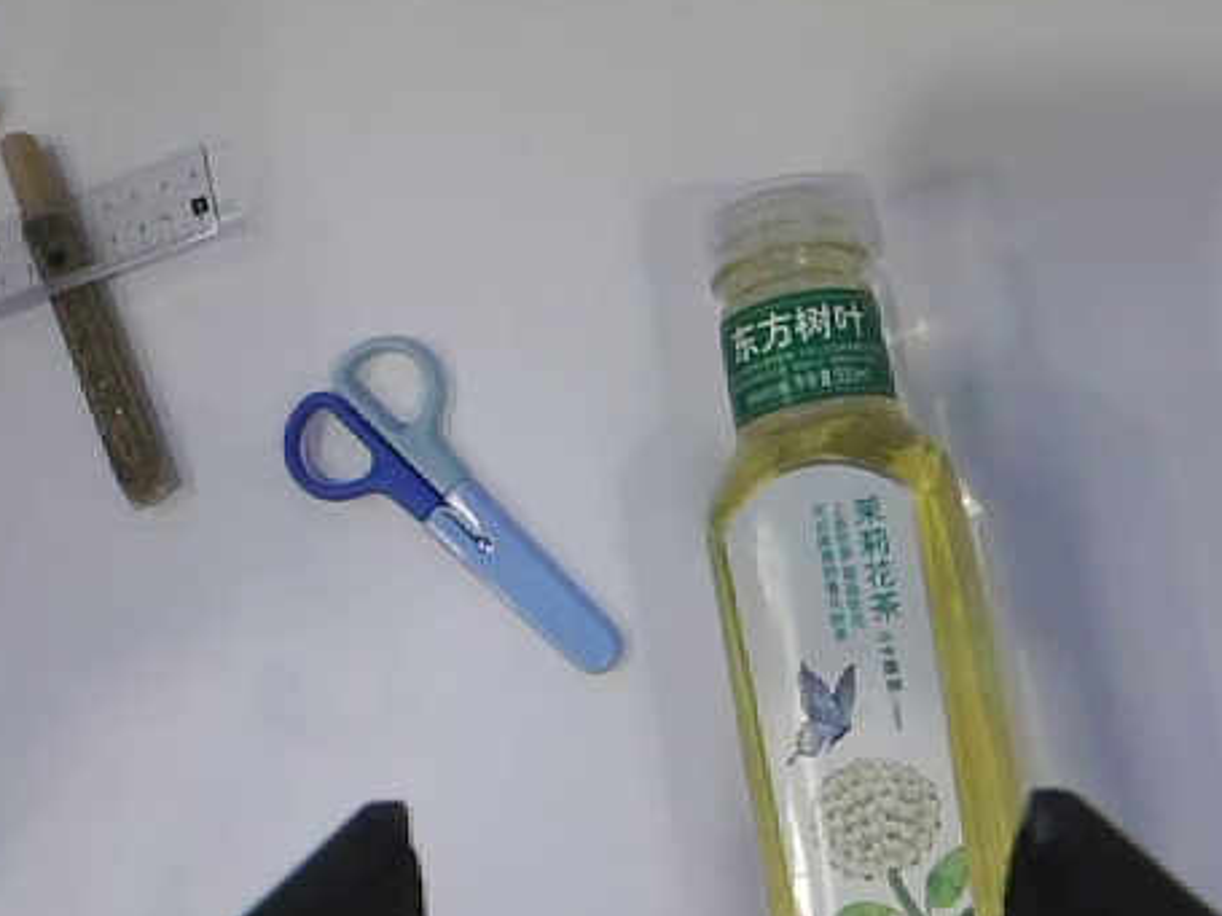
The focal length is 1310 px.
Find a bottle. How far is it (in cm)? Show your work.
Pixel: (850, 573)
Opposite edges: (726, 635), (983, 593)
Size in the image = √((983 − 726)² + (635 − 593)²) = 260 px
Real size ≈ 6.0 cm
Distance from the camera = focal length × real size / size in the image = 1310 × 6.0 / 260 = 30.2 cm
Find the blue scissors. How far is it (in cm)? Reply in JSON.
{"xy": [420, 471], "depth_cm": 37.9}
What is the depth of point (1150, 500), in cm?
33.7
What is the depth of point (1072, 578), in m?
0.339
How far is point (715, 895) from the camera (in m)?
0.351
